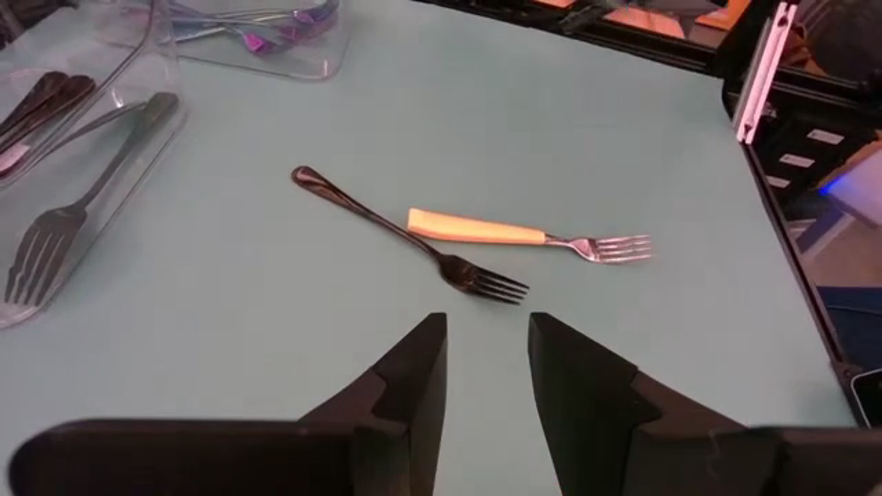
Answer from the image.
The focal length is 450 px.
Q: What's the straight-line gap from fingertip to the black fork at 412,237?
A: ~23.4 centimetres
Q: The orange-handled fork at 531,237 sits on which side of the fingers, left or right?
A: Right
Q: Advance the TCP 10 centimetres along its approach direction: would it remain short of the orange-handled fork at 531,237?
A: Yes
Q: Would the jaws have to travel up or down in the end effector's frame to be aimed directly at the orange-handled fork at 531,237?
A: Down
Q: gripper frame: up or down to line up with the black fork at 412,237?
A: Down
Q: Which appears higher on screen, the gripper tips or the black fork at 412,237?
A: The black fork at 412,237
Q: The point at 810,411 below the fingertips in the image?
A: Yes
